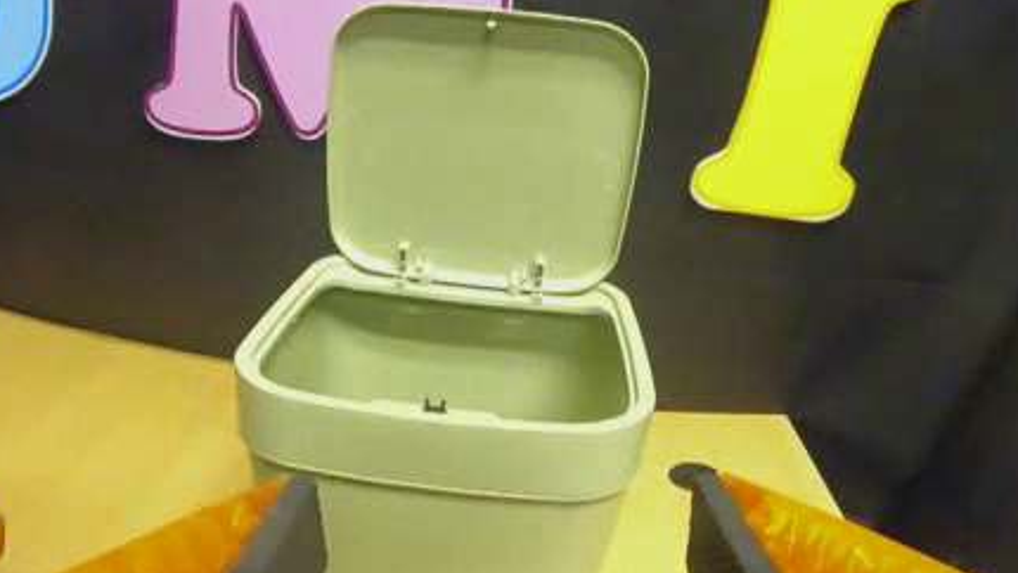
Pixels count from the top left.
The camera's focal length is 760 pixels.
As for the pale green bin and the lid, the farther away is the pale green bin.
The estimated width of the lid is 19.1cm.
